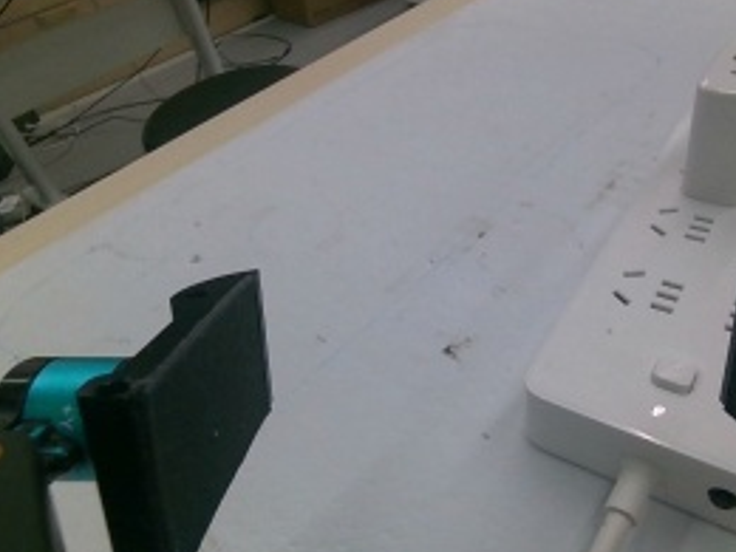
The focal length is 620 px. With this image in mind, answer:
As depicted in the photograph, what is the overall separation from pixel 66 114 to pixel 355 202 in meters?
2.279

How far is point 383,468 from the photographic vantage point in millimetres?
216

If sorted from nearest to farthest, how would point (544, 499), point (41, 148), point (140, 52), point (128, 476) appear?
point (128, 476)
point (544, 499)
point (140, 52)
point (41, 148)

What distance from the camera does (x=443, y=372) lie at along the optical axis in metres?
0.243

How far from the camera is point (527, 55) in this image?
0.448m

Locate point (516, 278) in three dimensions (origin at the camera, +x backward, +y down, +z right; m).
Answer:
(-0.273, 0.001, 0.068)

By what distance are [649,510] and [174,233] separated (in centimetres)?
28.2

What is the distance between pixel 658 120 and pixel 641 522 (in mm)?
253

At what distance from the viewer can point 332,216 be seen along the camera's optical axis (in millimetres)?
340

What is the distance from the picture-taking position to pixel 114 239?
36.8 cm

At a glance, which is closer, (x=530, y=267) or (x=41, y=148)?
(x=530, y=267)

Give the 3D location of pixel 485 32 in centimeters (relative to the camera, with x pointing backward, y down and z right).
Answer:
(-49.2, -19.5, 9.5)

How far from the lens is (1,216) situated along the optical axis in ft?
5.788

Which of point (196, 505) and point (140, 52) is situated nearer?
point (196, 505)

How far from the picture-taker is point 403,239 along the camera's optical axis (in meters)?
0.313

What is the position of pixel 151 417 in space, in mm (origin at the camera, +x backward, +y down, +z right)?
(-70, 16, -23)

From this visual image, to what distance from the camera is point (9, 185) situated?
189.3 centimetres

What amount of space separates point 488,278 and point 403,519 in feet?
0.390

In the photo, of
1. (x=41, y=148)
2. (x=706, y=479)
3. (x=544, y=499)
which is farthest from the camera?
(x=41, y=148)

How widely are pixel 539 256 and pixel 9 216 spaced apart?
5.921 ft

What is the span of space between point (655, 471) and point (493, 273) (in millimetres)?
125

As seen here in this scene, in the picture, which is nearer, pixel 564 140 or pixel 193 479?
pixel 193 479

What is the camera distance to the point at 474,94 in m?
0.416
